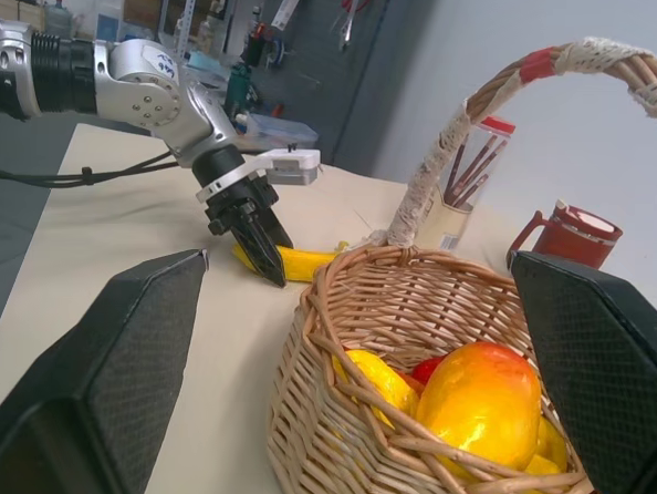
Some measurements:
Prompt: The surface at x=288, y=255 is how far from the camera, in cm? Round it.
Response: 40 cm

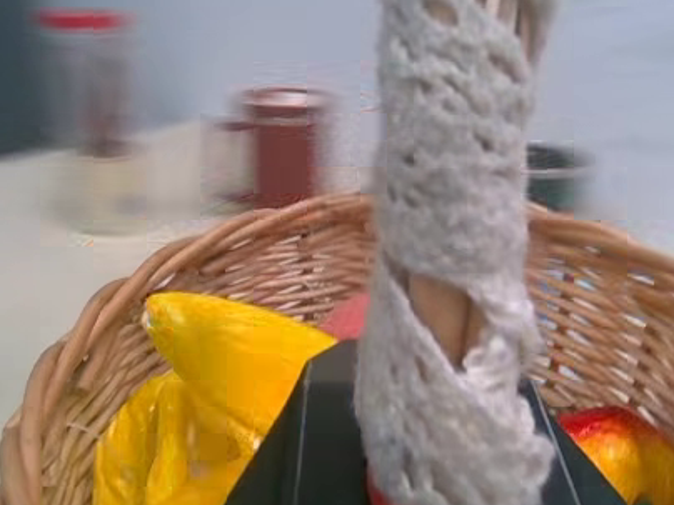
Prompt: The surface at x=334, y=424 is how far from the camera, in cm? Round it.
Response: 7 cm

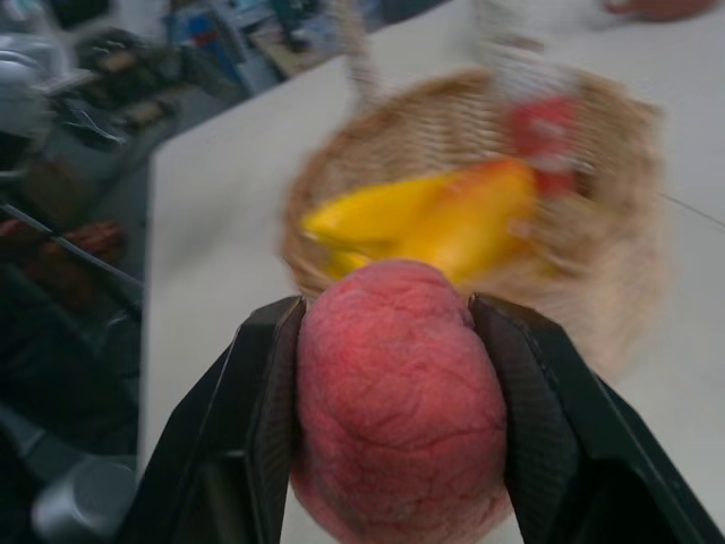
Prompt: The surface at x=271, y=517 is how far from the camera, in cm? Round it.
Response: 6 cm

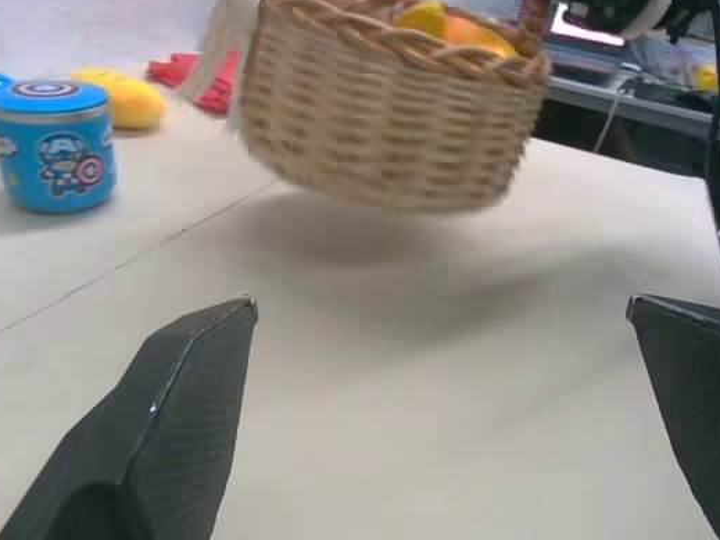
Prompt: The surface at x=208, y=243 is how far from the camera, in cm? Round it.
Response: 39 cm

